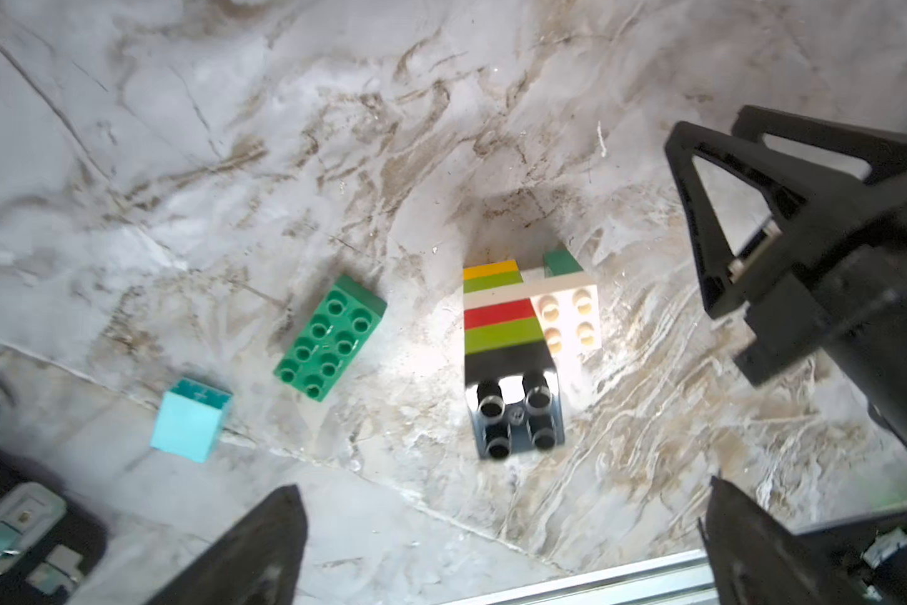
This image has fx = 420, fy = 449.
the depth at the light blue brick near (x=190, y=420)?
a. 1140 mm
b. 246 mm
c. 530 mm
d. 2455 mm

b. 246 mm

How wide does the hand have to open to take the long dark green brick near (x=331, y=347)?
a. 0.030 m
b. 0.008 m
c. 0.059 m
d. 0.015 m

a. 0.030 m

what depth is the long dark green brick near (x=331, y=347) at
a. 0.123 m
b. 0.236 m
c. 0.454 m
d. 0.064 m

b. 0.236 m

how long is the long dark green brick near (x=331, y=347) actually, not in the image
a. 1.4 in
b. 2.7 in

b. 2.7 in

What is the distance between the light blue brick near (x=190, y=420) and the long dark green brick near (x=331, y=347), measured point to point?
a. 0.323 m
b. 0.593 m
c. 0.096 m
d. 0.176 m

c. 0.096 m

